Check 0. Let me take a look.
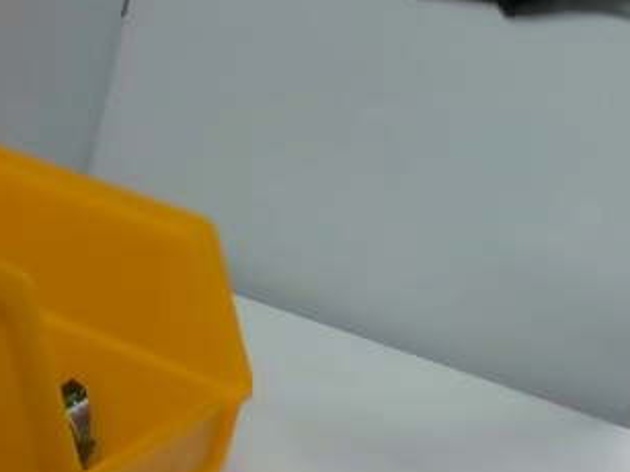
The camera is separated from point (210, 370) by 19.7 inches.
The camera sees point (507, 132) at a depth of 31.4 inches.
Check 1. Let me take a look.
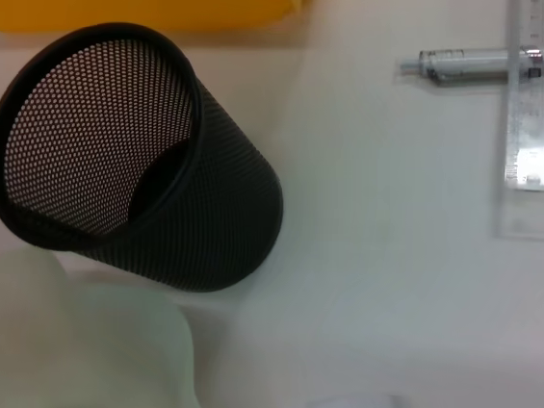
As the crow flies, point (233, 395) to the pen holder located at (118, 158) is 4.7 inches.
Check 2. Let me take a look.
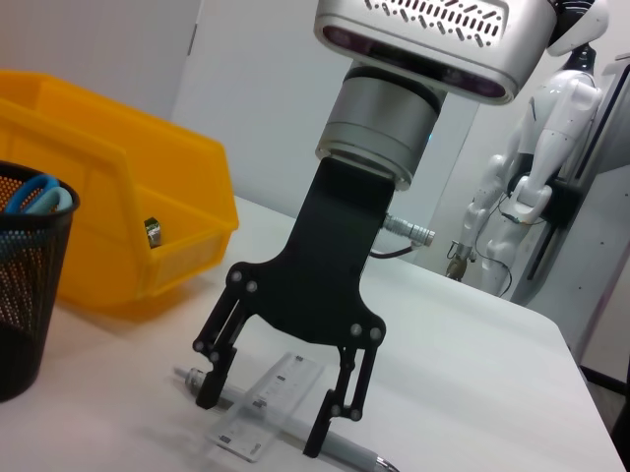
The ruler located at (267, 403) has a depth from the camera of 14.9 inches.
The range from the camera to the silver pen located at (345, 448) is 13.8 inches.
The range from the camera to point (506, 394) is 20.4 inches.
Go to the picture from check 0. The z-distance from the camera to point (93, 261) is 20.0 inches.
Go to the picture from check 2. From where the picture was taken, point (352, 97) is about 11.1 inches away.
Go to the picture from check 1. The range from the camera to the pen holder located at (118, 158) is 10.7 inches.
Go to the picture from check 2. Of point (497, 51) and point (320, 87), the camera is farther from point (320, 87).
